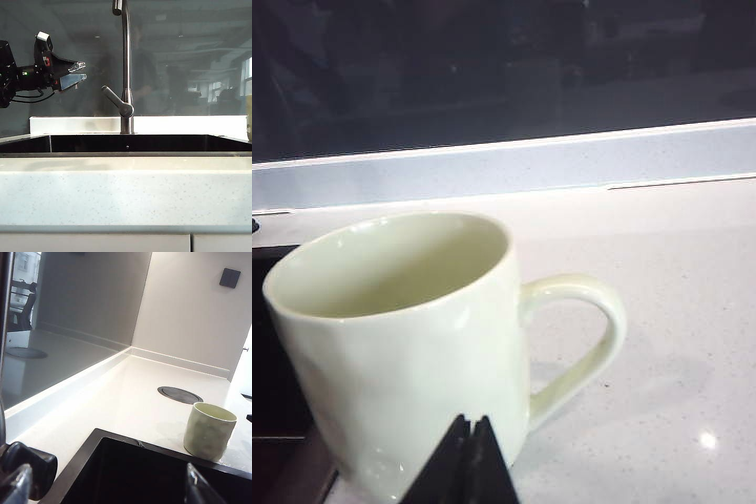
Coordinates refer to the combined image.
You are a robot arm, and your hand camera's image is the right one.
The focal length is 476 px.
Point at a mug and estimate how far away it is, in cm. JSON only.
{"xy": [403, 337], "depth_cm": 13.9}
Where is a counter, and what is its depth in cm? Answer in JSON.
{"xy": [724, 346], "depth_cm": 24.9}
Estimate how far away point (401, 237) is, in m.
0.206
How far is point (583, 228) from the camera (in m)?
0.413
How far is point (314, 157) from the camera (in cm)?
52.4
